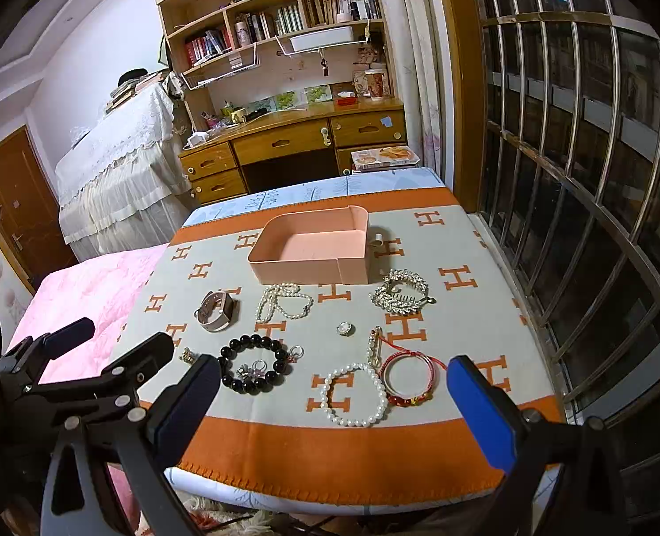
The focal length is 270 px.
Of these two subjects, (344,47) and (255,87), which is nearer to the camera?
(344,47)

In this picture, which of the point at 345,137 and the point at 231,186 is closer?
the point at 345,137

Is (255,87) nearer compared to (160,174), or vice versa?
(160,174)

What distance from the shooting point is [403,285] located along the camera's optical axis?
355 millimetres

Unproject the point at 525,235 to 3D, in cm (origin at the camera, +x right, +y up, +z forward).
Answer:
(57.5, 10.1, 64.4)

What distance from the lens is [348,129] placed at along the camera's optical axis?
1109 millimetres

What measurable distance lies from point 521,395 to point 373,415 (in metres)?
0.161

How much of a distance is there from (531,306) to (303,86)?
5.428 feet

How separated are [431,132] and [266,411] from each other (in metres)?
1.206

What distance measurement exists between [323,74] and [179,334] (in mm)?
1626

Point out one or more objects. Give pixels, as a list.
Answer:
- red cord bracelet (409,378)
- pearl bracelet (354,394)

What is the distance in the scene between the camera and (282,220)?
1.542 ft

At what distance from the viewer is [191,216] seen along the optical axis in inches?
26.92

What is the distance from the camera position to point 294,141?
3.831 ft

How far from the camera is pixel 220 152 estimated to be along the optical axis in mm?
1213

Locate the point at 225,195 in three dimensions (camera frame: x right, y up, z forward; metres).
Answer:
(-0.576, 0.406, 1.386)

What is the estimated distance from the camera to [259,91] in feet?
4.683

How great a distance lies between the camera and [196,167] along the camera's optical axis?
4.162 feet
